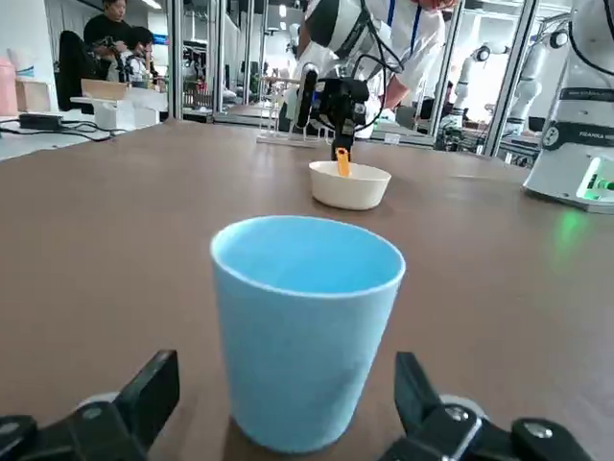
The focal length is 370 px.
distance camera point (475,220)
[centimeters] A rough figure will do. about 53 centimeters
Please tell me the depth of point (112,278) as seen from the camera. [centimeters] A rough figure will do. about 27 centimeters
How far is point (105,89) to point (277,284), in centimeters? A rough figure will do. about 219 centimeters
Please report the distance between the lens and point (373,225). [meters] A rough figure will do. about 0.46 meters
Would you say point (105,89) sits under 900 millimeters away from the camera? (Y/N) N
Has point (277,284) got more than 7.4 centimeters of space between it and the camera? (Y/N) Y
